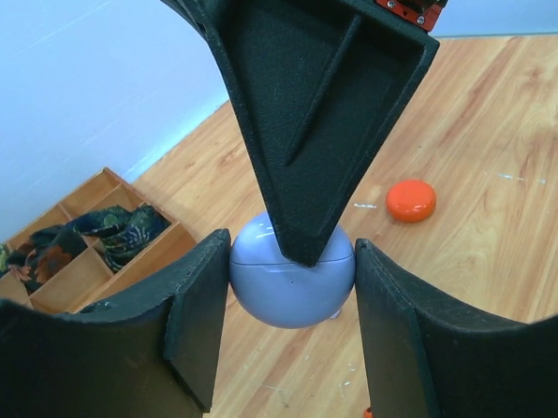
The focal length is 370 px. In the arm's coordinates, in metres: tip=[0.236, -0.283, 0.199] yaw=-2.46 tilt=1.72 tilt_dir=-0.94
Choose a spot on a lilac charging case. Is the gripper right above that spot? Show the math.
Lilac charging case: pixel (290, 295)
Where the gripper would land: (382, 405)
Gap right in the image ≈ 0.000 m
Gap up in the image ≈ -0.026 m, after correcting for the viewing angle (in raw pixels, the point is above the landing spot)
Image right, in the arm's axes = (cos(yaw), sin(yaw)) = (cos(-2.46), sin(-2.46)) = (-0.777, -0.630)
Image up, in the arm's axes = (-sin(yaw), cos(yaw)) = (0.630, -0.777)
Move = gap right · image right + gap up · image up = 0.000 · (-0.777, -0.630) + (-0.026) · (0.630, -0.777) = (-0.016, 0.020) m
Goal = tip + move = (0.236, -0.283) + (-0.016, 0.020) = (0.220, -0.263) m
Length of the move = √((-0.016)² + 0.020²) = 0.026 m
Lined up (within 0.02 m)? 0.026 ≥ 0.02, so no
